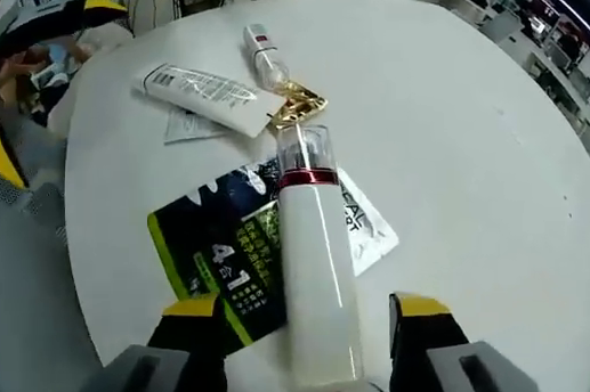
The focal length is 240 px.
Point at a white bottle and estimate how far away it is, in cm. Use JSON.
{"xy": [315, 241], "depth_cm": 12.9}
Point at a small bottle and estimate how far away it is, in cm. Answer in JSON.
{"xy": [272, 72], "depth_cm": 22.8}
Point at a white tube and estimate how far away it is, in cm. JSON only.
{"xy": [236, 106], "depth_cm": 19.8}
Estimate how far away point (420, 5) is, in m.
0.565
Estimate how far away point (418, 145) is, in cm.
22.8
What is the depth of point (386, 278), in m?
0.162
